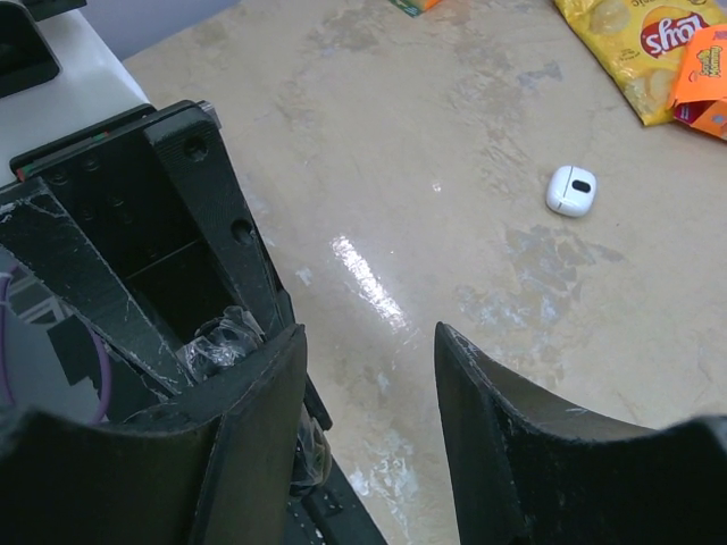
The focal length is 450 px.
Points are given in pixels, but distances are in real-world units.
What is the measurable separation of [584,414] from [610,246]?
0.426 metres

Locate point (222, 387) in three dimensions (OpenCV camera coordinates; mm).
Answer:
(-30, 22, 90)

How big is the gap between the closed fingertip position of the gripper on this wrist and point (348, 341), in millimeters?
276

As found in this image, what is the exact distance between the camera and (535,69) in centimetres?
53.5

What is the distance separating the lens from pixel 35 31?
0.124 m

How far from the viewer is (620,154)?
484mm

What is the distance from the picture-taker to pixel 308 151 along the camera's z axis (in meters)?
0.507

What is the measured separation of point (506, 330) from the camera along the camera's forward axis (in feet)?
1.370

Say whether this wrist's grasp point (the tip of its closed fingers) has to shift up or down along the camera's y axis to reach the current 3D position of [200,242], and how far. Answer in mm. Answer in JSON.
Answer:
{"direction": "up", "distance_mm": 33}

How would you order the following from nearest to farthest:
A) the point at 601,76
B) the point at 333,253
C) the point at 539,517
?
the point at 539,517, the point at 333,253, the point at 601,76

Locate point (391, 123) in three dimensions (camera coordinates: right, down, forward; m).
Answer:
(0.022, -0.181, 0.516)

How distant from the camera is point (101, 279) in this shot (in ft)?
0.474

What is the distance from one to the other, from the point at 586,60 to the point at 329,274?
1.340ft

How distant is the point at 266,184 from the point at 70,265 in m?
0.367

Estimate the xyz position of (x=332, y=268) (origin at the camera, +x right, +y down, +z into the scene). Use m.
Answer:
(-0.041, -0.011, 0.451)

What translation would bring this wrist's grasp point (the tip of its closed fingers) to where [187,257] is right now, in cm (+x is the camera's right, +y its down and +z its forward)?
(-7.4, -2.7, 3.3)

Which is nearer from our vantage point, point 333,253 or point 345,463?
point 345,463

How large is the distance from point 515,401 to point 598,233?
16.77 inches

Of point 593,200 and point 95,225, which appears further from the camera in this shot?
point 593,200

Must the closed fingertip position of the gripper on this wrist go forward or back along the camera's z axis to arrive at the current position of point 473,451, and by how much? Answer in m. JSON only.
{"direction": "back", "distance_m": 0.060}

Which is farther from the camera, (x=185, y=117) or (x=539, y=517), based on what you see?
(x=185, y=117)

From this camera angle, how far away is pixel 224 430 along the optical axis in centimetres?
6.8

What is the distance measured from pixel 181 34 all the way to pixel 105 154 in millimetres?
557

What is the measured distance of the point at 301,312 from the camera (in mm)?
434

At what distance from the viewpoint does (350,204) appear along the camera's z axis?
477 mm

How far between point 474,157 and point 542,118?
97 mm

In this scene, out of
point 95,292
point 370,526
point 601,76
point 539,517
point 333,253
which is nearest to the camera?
point 539,517
